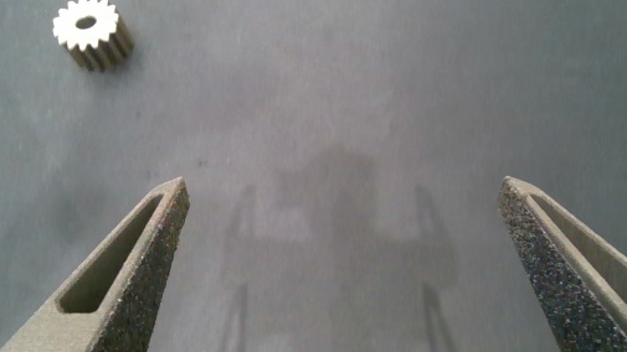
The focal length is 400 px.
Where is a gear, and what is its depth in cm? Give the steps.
Location: (90, 29)
Endpoints: (68, 52), (118, 15)
Size in pixels = √((118 - 68)² + (52 - 15)²) = 62 px
Physical size ≈ 4.0 cm
Distance = focal length × physical size / size in pixels = 400 × 4.0 / 62 = 25.8 cm
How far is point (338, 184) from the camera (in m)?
0.246
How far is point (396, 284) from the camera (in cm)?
22.5
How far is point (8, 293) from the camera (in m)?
0.225
